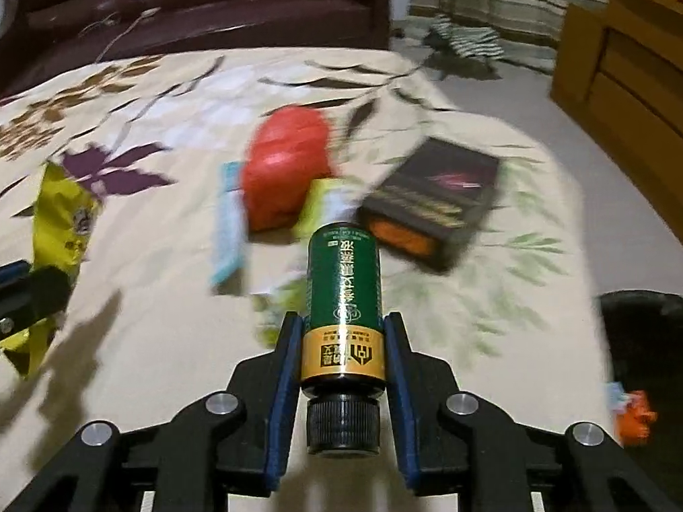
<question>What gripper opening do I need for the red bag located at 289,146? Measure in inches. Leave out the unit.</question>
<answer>1.9</answer>
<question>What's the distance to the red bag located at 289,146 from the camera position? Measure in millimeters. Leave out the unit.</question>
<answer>221</answer>
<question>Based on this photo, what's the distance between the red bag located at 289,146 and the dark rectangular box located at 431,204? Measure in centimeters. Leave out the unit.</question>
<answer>8.1</answer>
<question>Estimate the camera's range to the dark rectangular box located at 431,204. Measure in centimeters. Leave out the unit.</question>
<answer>21.0</answer>
